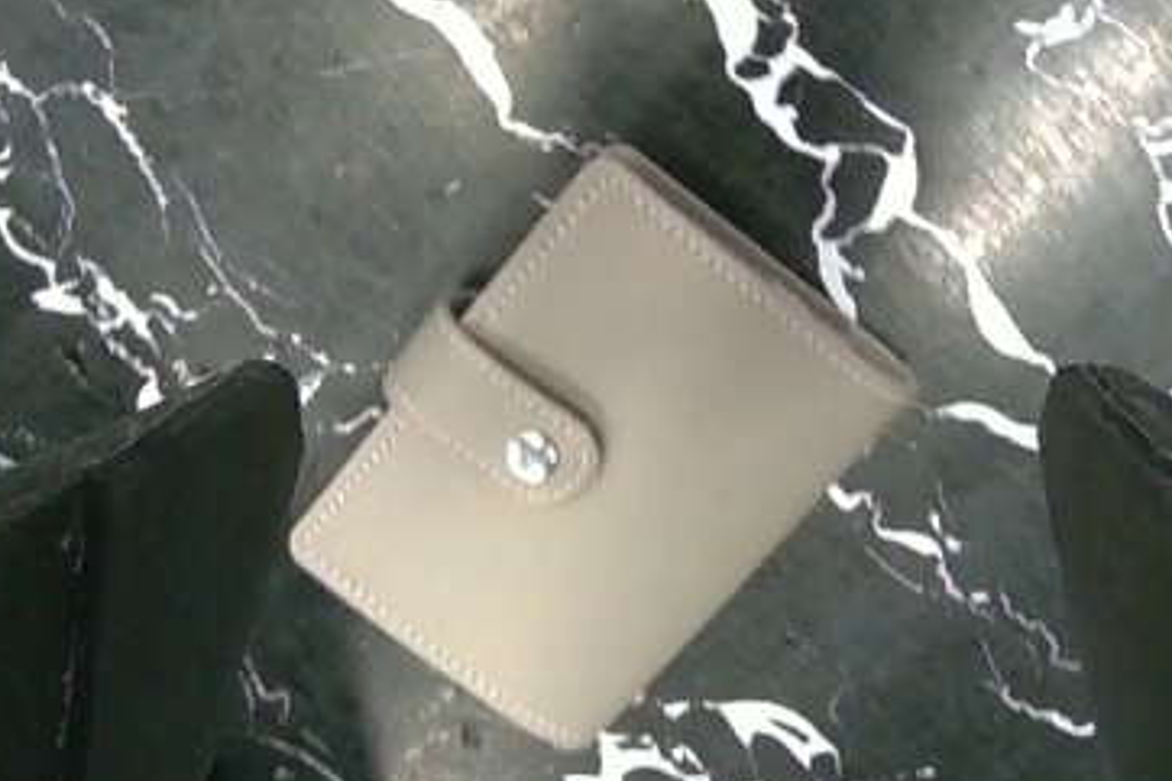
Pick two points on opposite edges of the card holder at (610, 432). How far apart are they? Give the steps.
Physical size: about 8.0 cm
Edge pixels: (433, 310), (737, 588)
Apparent size = sqrt((737 - 433)^2 + (588 - 310)^2) = 412 px
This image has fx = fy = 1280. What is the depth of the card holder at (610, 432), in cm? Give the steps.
Depth = focal length * physical size / apparent size = 1280 * 8.0 / 412 = 24.9 cm
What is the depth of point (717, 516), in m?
0.241
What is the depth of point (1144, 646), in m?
0.115
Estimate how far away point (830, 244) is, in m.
0.246
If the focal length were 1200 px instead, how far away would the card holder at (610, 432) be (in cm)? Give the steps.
Depth = focal length * physical size / apparent size = 1200 * 8.0 / 412 = 23.3 cm
